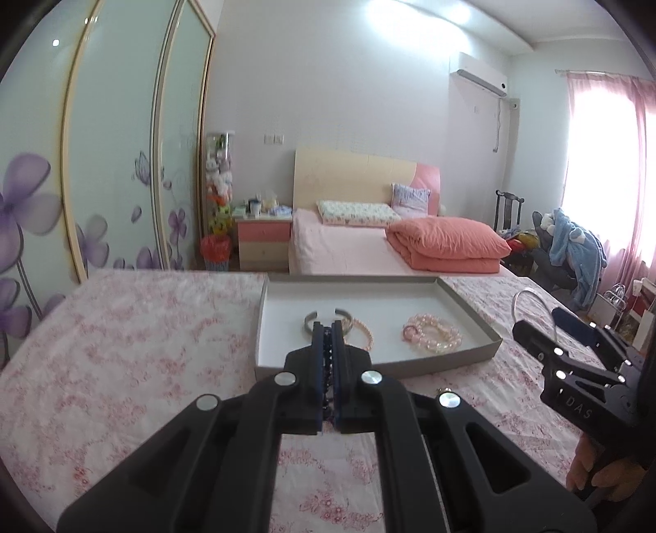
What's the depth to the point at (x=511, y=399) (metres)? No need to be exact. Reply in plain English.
The depth of the point at (x=511, y=399) is 0.22 metres.
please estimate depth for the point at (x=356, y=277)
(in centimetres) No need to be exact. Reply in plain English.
The distance from the camera to the point at (x=356, y=277) is 43 centimetres.
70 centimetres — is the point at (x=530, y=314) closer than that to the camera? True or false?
True.
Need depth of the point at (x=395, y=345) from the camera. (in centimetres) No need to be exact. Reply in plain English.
The camera sees the point at (x=395, y=345) at a depth of 32 centimetres.
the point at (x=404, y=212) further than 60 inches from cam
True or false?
True.
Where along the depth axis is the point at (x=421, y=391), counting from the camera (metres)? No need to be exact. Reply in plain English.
The camera sees the point at (x=421, y=391) at a depth of 0.25 metres.
